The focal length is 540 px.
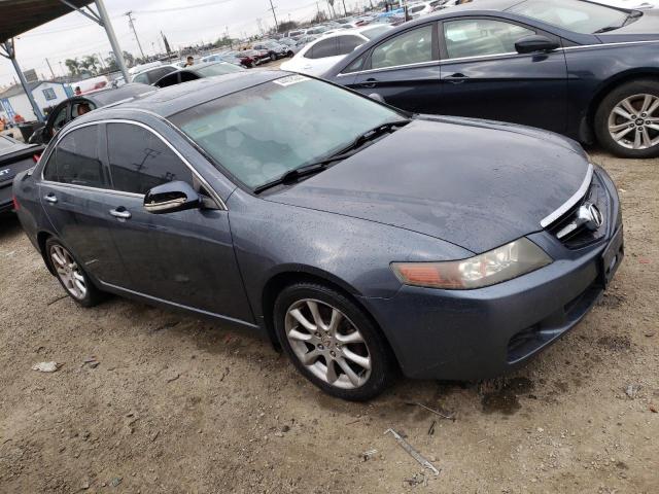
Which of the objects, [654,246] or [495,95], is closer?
[654,246]

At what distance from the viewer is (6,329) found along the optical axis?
4535 millimetres

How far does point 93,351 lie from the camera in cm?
388

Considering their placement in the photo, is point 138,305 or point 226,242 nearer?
point 226,242

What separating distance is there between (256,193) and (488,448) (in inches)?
63.0

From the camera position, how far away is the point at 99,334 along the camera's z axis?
4.09 meters

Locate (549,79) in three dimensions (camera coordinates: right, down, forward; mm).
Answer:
(2026, -1542, 4977)

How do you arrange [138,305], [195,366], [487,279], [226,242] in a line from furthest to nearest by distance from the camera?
1. [138,305]
2. [195,366]
3. [226,242]
4. [487,279]

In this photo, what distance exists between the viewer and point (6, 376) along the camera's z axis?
12.5ft

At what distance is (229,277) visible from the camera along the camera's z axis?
2.84 m

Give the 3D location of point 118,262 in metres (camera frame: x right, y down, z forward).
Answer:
(-1.41, 0.11, 3.61)

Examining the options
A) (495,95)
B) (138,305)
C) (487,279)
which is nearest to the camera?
(487,279)

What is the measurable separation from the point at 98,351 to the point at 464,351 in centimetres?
276

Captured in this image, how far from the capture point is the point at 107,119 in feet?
11.5

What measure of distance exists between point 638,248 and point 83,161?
3.78 meters

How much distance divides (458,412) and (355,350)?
0.56 m

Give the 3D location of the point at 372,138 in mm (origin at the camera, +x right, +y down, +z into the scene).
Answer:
(260, -662, 3291)

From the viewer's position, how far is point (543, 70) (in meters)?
4.99

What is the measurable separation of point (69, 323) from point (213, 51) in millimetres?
79087

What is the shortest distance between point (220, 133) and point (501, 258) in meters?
1.72

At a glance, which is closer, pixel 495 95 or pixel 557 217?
pixel 557 217

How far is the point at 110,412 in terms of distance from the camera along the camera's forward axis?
3143 millimetres

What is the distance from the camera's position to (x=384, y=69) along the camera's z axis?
237 inches
